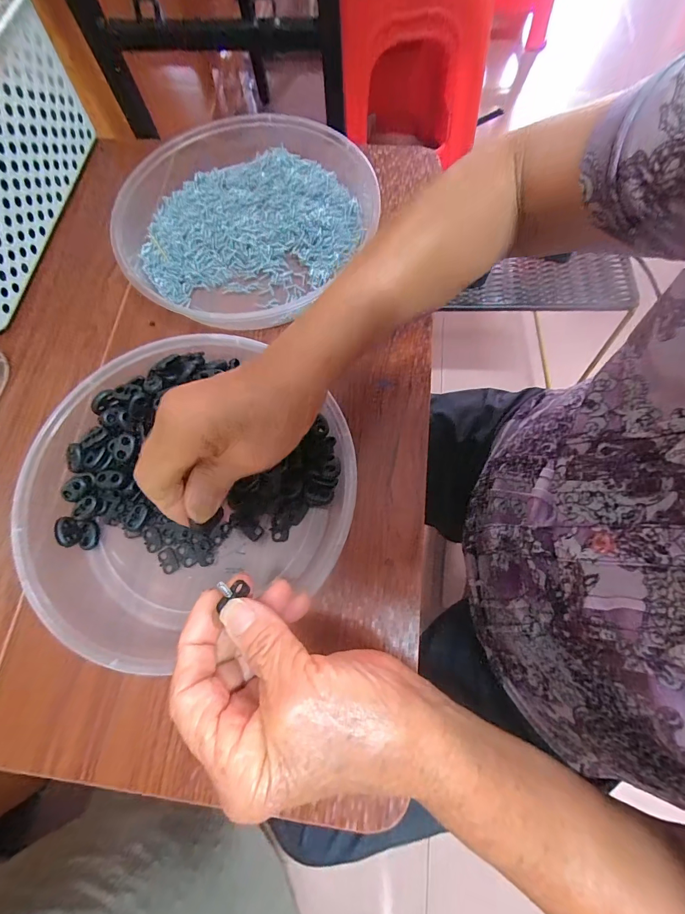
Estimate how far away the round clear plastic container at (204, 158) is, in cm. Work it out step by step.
Edge pixels: (109, 223), (379, 223)
Real size ≈ 25.6 cm
Size in pixels = 379 - 109 = 270 px
Focal length ≈ 370 px
Distance = focal length · real size / size in pixels = 370 · 25.6 / 270 = 35.1 cm
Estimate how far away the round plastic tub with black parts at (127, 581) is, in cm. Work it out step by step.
Edge pixels: (11, 505), (354, 505)
Real size ≈ 25.0 cm
Size in pixels = 354 - 11 = 343 px
Distance = focal length · real size / size in pixels = 370 · 25.0 / 343 = 27.0 cm
